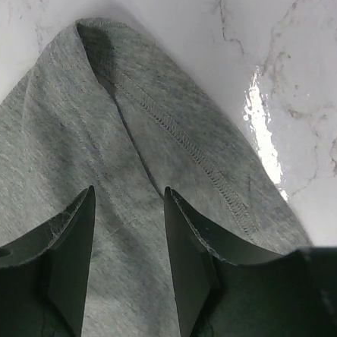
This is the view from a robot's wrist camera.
L/R of the hemmed grey fabric at (44, 163) w.r.t. gripper ... left
forward reach from the jaw tips to the hemmed grey fabric at (44, 163) ... 2 cm
